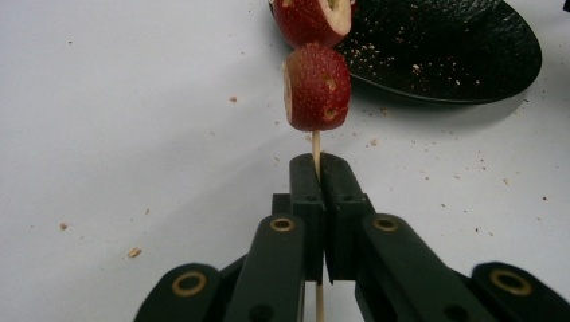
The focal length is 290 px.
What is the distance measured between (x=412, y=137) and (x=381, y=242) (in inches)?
5.27

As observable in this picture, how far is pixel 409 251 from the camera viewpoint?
60mm

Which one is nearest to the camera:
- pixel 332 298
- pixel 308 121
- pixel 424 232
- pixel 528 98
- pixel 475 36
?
pixel 308 121

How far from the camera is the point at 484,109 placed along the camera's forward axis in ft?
0.67

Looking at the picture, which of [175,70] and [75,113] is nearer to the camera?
[75,113]

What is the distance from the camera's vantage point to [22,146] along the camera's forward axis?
0.15m

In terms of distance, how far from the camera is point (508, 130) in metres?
0.19

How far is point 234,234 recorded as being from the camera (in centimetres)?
13.4

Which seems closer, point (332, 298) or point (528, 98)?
point (332, 298)

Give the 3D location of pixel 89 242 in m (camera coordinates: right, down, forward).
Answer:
(-0.085, 0.035, 0.125)

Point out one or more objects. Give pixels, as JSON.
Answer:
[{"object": "stick", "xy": [316, 144]}]

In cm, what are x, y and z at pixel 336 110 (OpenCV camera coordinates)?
(1.5, -1.5, 8.4)

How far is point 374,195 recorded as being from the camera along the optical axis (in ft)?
0.50

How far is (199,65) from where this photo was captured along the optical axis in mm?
197

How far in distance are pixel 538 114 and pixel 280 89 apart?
0.606 feet

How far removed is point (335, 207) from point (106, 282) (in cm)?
10.1

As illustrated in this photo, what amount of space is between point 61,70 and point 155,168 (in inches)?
3.95

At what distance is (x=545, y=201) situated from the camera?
16.2 centimetres
